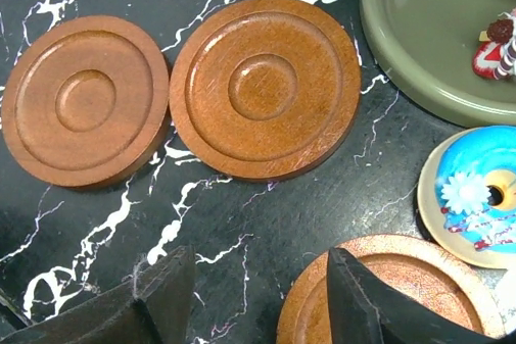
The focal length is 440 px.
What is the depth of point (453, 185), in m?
0.199
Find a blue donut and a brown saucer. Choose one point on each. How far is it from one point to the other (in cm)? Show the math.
Blue donut: at (510, 150), depth: about 20.2 cm
Brown saucer: at (266, 74), depth: about 25.5 cm
Offset in the image plane: about 12.5 cm
Depth offset = 25.5 - 20.2 = 5.3 cm
Distance = sqrt(offset in the image plane^2 + depth offset^2) = sqrt(12.5^2 + 5.3^2) = 13.6 cm
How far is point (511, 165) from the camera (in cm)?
20.4
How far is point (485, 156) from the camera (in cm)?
20.3
